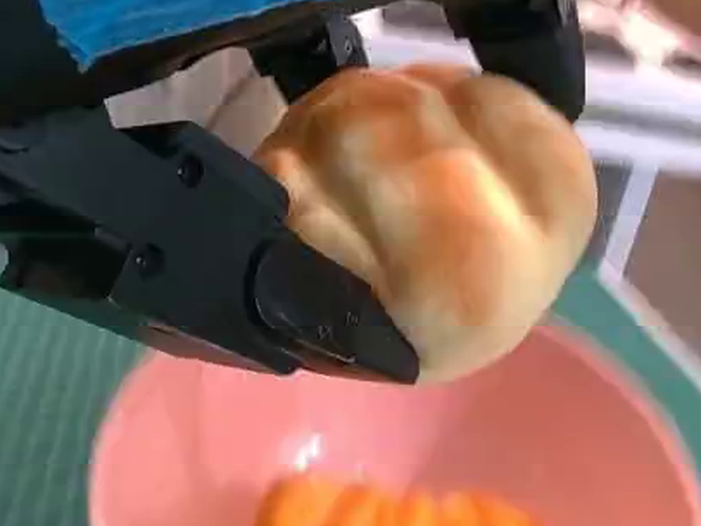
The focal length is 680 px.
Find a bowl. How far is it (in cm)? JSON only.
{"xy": [627, 438], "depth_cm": 24.3}
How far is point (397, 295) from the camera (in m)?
0.113
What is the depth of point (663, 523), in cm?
21.4
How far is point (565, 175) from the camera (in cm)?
13.5
